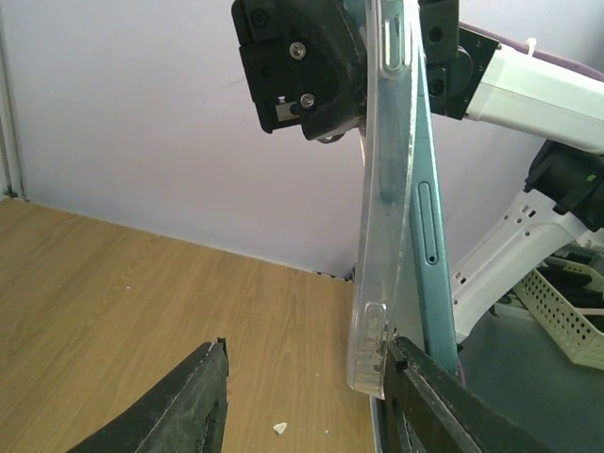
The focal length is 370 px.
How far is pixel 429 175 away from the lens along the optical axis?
0.349 feet

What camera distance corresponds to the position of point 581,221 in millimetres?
373

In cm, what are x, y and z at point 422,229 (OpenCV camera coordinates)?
(3.6, 0.0, 10.9)

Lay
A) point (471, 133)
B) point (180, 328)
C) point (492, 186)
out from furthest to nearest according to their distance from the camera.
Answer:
point (492, 186) > point (471, 133) > point (180, 328)

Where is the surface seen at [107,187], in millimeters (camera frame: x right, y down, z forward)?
(-392, -87, 745)

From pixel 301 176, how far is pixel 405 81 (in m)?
0.62

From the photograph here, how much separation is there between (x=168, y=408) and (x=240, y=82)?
0.64 meters

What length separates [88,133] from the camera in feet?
2.27

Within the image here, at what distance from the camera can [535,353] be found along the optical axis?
696 mm

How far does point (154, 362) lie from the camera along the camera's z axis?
1.589 ft

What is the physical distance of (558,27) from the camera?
55.7 centimetres

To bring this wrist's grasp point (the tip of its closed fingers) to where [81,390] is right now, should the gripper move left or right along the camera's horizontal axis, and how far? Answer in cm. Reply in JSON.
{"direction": "left", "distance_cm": 25.8}

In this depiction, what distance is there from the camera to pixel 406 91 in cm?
9.7

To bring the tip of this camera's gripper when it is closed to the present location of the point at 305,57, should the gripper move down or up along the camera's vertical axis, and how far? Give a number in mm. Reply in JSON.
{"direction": "up", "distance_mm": 110}

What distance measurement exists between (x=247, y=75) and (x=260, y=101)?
0.53 inches

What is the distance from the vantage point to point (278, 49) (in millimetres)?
171

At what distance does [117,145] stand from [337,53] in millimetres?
685

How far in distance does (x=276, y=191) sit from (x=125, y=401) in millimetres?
437

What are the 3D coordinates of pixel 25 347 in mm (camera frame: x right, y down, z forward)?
(-342, 146, 456)

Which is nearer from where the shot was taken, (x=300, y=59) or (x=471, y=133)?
(x=300, y=59)

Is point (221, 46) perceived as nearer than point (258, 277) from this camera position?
Yes

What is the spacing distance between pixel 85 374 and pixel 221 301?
0.717 ft

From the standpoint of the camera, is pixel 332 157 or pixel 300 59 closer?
pixel 300 59

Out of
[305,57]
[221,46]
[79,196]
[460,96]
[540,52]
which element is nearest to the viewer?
[305,57]

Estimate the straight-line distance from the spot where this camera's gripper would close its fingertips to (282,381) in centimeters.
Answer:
45.1

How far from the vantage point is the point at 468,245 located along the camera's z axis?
762mm

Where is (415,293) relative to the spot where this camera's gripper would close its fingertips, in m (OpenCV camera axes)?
(0.030, -0.017, 0.004)
